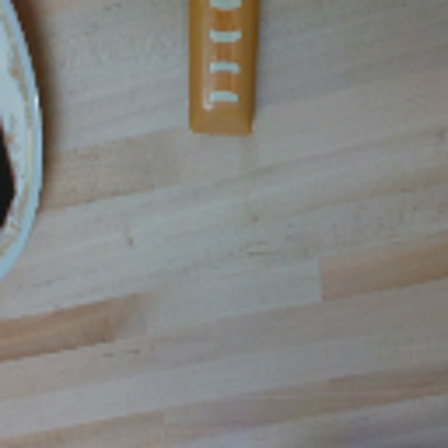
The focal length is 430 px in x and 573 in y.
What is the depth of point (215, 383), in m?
0.404
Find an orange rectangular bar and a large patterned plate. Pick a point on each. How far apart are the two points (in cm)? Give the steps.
Orange rectangular bar: pixel (222, 33), depth ~ 28.7 cm
Large patterned plate: pixel (19, 103), depth ~ 30.0 cm
Gap in the image plane ~ 14.3 cm
Depth gap = 30.0 - 28.7 = 1.3 cm
Total distance = sqrt(gap in the image plane**2 + depth gap**2) = sqrt(14.3**2 + 1.3**2) = 14.4 cm
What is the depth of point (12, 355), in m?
0.375
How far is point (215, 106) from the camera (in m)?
0.300
